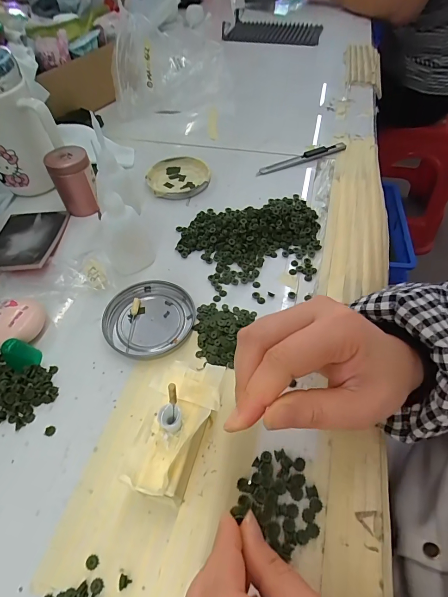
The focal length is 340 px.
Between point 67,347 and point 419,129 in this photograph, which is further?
point 419,129

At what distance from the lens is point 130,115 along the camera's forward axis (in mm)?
549

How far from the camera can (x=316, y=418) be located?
17.1cm

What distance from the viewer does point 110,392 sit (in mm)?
269

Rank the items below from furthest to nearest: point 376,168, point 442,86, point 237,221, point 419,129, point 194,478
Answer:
point 419,129
point 442,86
point 376,168
point 237,221
point 194,478

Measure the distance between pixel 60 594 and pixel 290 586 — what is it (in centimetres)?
13.5

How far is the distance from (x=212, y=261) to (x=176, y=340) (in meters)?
0.097

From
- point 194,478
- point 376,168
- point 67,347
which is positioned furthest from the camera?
point 376,168

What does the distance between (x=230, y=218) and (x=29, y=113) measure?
237mm

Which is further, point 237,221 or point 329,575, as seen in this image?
point 237,221

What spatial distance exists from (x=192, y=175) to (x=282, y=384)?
353 millimetres

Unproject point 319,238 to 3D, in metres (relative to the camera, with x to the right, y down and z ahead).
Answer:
(0.102, -0.065, 0.368)

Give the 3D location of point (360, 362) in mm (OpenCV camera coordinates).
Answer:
(72, 34, 181)

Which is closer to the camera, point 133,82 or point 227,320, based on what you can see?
point 227,320

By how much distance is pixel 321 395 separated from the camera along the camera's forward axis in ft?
0.580

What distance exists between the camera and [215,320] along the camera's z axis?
300mm

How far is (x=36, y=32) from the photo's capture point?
1.585 ft

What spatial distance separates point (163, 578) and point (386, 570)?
0.423ft

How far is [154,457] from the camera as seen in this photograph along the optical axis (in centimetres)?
20.9

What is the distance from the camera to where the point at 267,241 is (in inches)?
14.14

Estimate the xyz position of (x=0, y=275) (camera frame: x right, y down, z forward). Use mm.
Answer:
(-218, -23, 335)

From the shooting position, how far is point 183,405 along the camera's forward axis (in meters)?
0.228

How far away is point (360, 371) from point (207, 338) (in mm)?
138
